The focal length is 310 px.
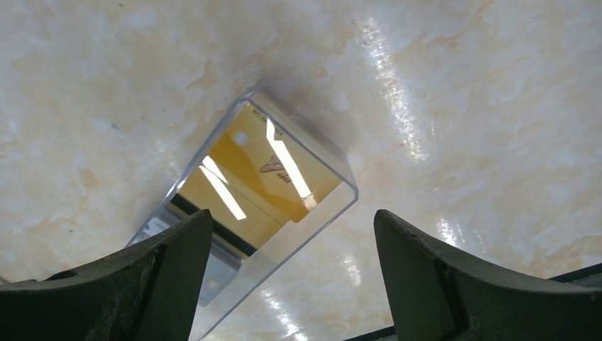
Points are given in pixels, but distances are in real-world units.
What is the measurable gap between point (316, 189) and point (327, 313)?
168 millimetres

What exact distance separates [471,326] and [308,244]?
22.2 cm

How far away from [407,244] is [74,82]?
0.259 m

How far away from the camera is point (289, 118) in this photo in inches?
9.23

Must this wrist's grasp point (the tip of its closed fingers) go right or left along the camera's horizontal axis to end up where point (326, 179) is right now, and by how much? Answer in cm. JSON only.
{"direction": "right", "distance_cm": 2.2}

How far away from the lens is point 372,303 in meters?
0.313

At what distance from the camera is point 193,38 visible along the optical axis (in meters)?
0.215

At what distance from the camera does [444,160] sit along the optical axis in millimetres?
247

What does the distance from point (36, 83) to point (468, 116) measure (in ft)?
1.081

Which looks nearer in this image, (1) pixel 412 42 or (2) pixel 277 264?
(1) pixel 412 42

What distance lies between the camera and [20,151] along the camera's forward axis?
254 mm

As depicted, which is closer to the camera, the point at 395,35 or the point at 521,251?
the point at 395,35

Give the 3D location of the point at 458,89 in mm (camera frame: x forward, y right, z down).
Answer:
(224, 116, -61)

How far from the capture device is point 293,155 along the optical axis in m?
0.214

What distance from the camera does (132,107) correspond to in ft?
0.774

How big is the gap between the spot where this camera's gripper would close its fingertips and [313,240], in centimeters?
14.1

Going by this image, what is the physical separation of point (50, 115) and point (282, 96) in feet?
0.609

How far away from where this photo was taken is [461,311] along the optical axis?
0.071 meters

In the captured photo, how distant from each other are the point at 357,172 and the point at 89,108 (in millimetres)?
218

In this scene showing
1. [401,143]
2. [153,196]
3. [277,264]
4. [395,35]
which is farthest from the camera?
[277,264]

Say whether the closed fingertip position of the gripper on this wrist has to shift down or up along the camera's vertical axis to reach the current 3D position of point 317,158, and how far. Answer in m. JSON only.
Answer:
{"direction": "up", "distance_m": 0.030}

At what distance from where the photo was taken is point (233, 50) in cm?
21.7

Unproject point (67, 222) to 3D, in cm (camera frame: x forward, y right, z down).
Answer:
(28.2, -21.8, 4.6)

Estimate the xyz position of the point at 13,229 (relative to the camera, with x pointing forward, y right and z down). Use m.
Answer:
(0.288, -0.272, 0.054)

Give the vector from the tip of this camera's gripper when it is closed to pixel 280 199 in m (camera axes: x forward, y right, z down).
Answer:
(0.083, -0.011, 0.000)

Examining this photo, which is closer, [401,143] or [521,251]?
[401,143]

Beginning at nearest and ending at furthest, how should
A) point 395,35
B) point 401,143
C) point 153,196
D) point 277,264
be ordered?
point 395,35, point 401,143, point 153,196, point 277,264
